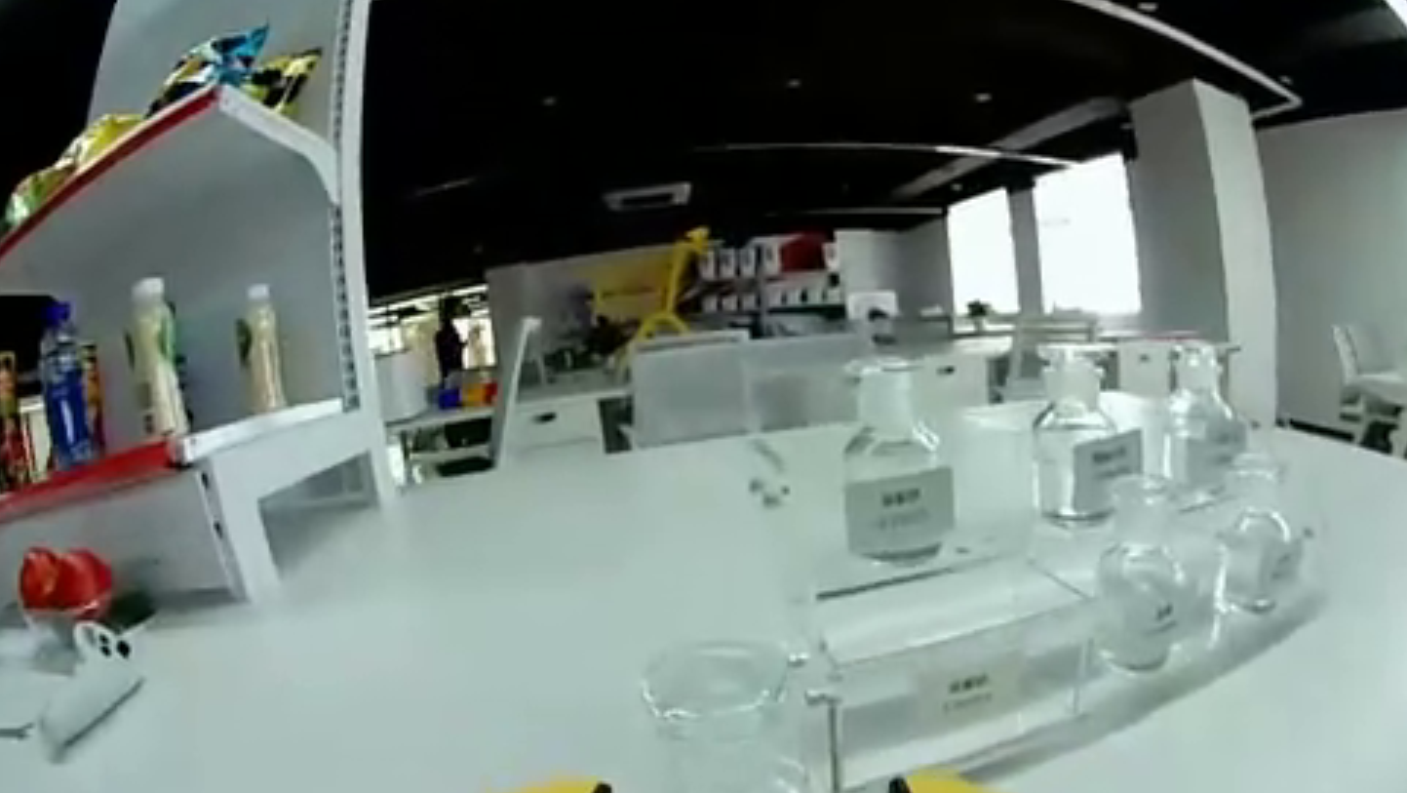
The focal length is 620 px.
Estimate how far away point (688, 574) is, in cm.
46.3
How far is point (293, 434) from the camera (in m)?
0.571
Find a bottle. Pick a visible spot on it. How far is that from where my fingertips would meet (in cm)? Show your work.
Where the fingertips would meet: at (732, 721), depth ≈ 12.4 cm
Bottle: at (896, 478), depth ≈ 24.8 cm
Ahead = object depth - fingertip depth = 24.8 - 12.4 = 12.4 cm
Right of the fingertips ≈ 6.5 cm
Down from the fingertips ≈ -5.2 cm
Straight-line distance = √(ahead² + right² + down²) = √(12.4² + 6.5² + (-5.2)²) = 14.9 cm
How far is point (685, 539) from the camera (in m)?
0.547
